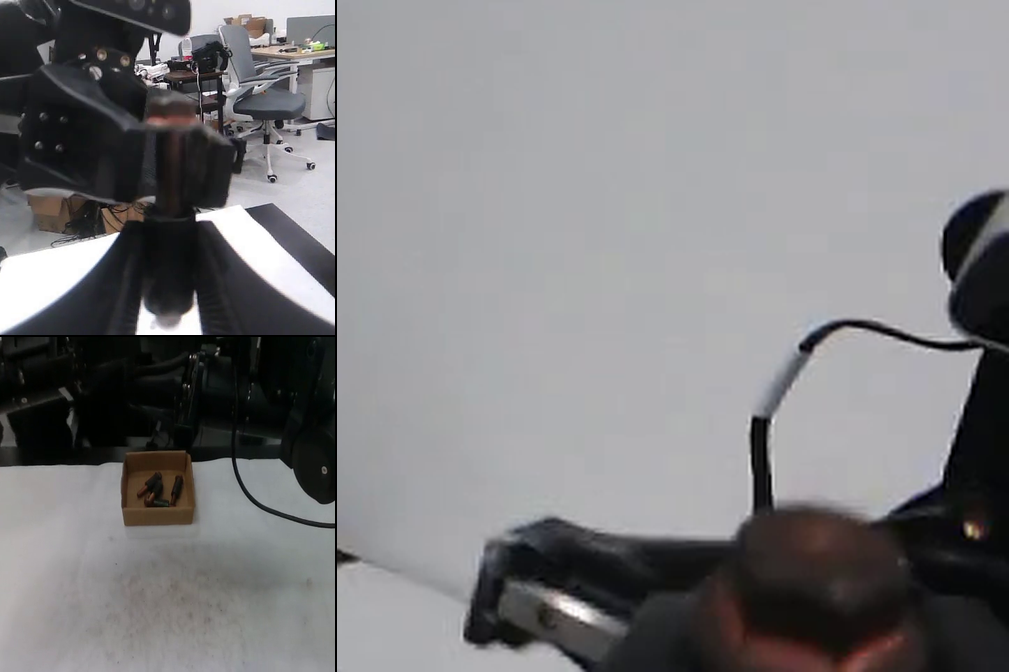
Operator: How much distance separates the camera from the point at column 618, row 281?
Robot: The point at column 618, row 281 appears at a camera distance of 750 millimeters.
Operator: The bolt @ column 802, row 600 from the point at column 343, row 592, distance?
Robot: In the real scene, the bolt @ column 802, row 600 and the point at column 343, row 592 are separated by 753 millimeters, point to point.
Operator: Say which is more distant from the camera: the bolt @ column 802, row 600 or the point at column 805, row 478.
Robot: Seen from the camera, of the bolt @ column 802, row 600 and the point at column 805, row 478 the further one is the point at column 805, row 478.
